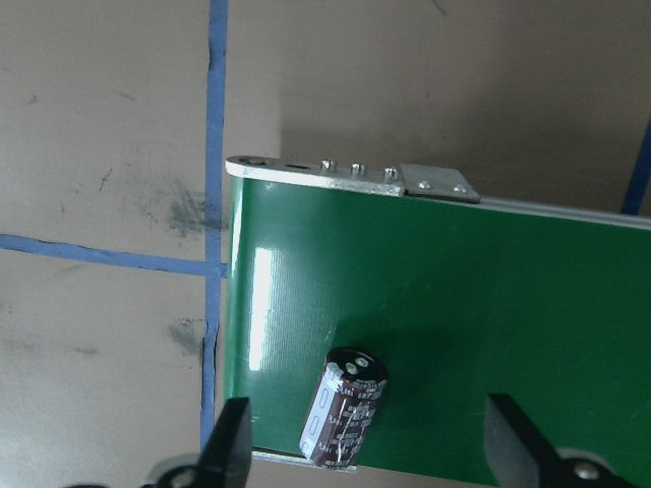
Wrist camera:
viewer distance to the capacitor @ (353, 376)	22 centimeters
